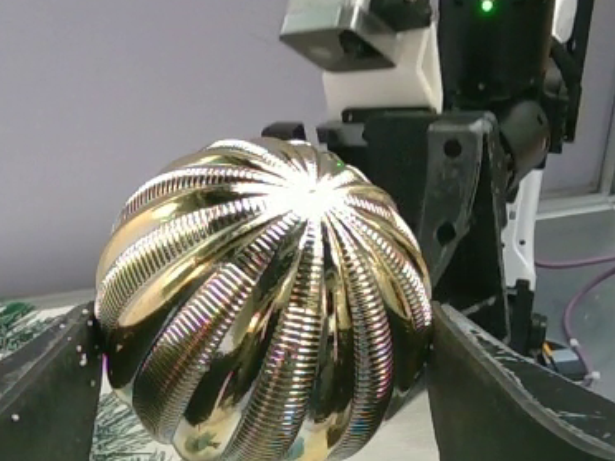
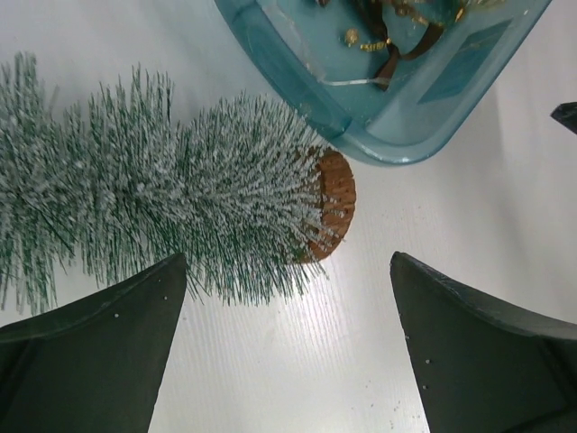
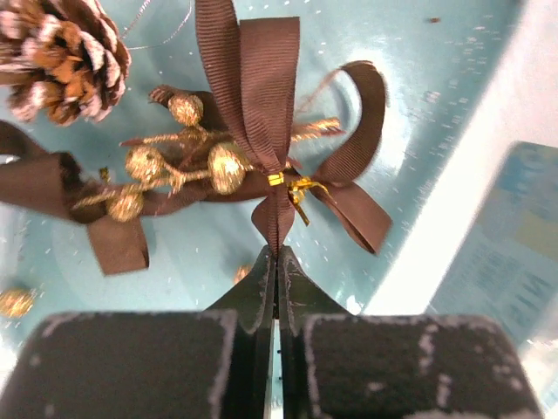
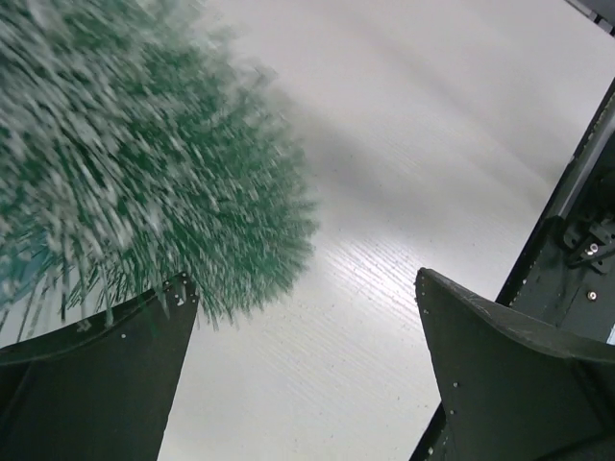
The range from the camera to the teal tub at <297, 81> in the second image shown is nine inches.
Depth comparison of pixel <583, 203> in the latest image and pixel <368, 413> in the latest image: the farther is pixel <583, 203> in the latest image.
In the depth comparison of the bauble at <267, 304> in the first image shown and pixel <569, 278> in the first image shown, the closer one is the bauble at <267, 304> in the first image shown.
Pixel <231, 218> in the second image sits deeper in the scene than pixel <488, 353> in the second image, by five inches.
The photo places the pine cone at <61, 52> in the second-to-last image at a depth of four inches.
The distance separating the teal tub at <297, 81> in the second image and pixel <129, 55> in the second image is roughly five inches.
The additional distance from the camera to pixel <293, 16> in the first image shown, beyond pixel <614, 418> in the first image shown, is eight inches.
